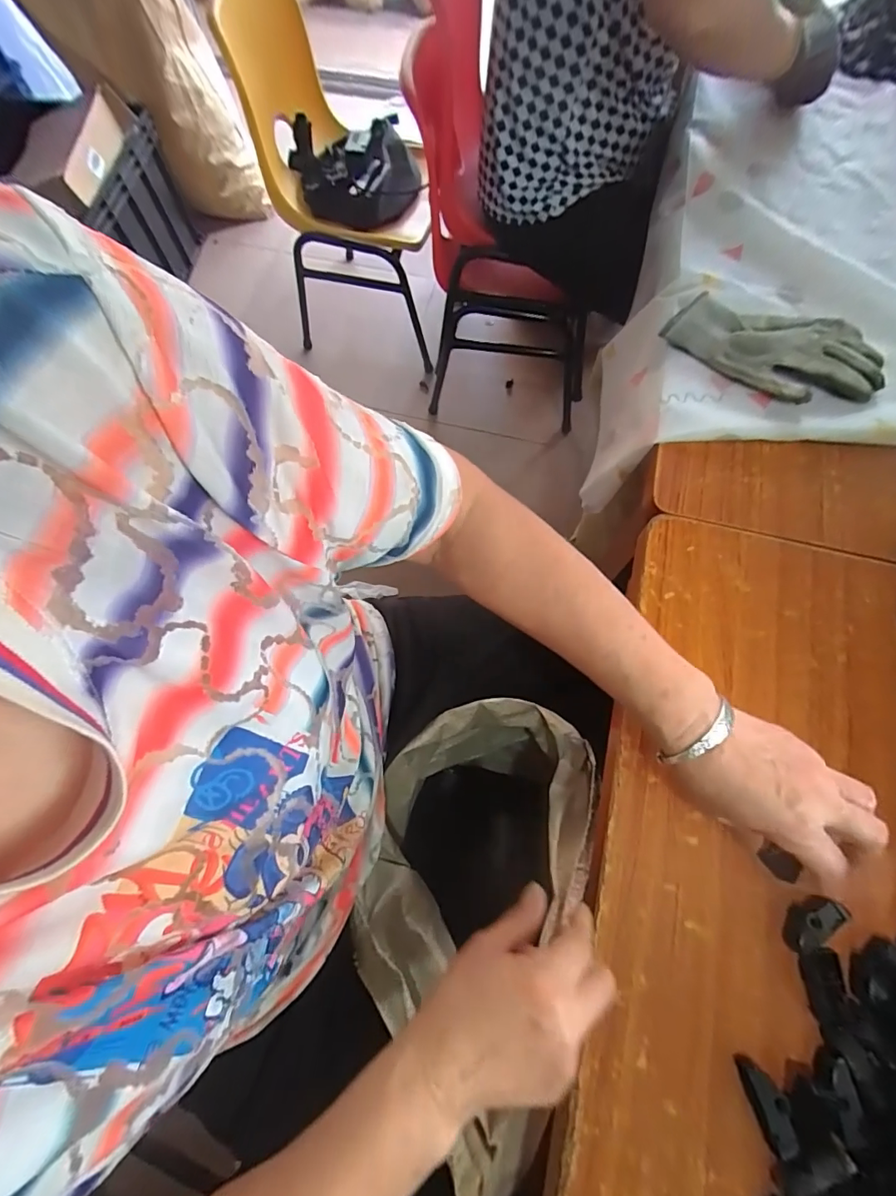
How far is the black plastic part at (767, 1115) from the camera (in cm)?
30.6
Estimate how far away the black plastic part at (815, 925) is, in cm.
34.2
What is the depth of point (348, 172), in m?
1.02
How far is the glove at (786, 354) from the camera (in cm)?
51.0
